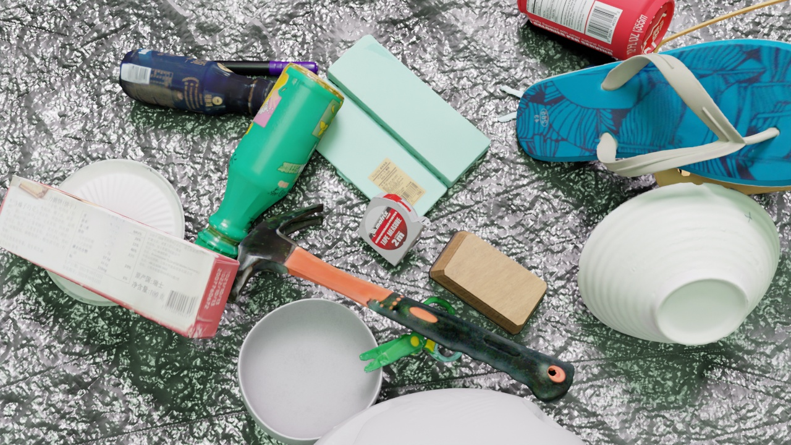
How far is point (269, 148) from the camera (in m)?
0.543
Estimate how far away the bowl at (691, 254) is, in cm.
50.4
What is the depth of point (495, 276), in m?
0.531
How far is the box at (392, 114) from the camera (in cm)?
60.9
